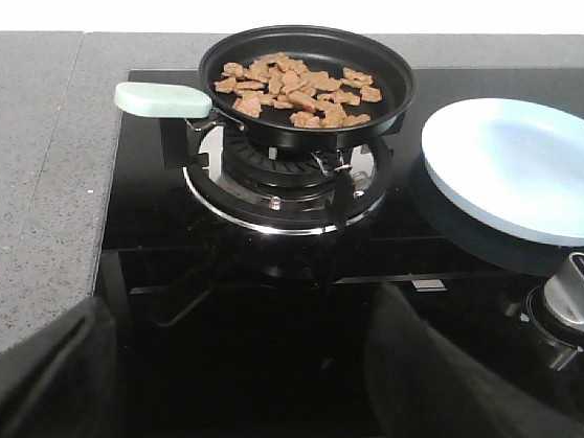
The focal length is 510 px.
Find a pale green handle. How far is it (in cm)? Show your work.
Location: (137, 98)
Endpoints: (115, 97), (211, 104)
Size in pixels = √((211 - 115)² + (104 - 97)²) = 96 px
Real size ≈ 6.1 cm
Distance = focal length · real size / size in pixels = 510 · 6.1 / 96 = 32.4 cm
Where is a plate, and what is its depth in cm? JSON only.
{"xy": [507, 159], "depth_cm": 46.8}
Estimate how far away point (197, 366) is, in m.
0.308
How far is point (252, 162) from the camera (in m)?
0.395
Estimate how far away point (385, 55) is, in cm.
42.6
